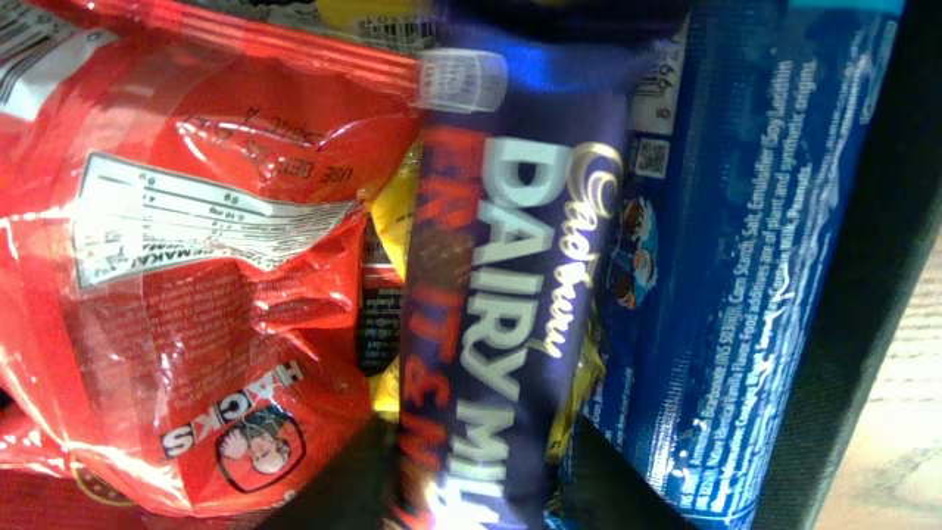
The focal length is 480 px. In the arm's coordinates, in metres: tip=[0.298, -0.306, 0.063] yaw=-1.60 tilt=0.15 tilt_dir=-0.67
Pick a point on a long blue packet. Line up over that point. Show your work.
Long blue packet: at (532, 78)
Going straight down, the gripper lands at: (469, 435)
Gap right in the picture ≈ 0.007 m
Gap up in the picture ≈ 0.066 m
Picture right, in the arm's axes = (cos(yaw), sin(yaw)) = (cos(-1.60), sin(-1.60)) = (-0.029, -1.000)
Picture up, in the arm's axes = (-sin(yaw), cos(yaw)) = (1.000, -0.029)
Move = gap right × picture right + gap up × picture up = 0.007 × (-0.029, -1.000) + 0.066 × (1.000, -0.029) = (0.066, -0.009) m
New position = tip + move = (0.298, -0.306) + (0.066, -0.009) = (0.364, -0.315) m
Distance to move = √(0.066² + (-0.009)²) = 0.067 m
Lined up before moving (within 0.02 m)? 0.067 ≥ 0.02, so no
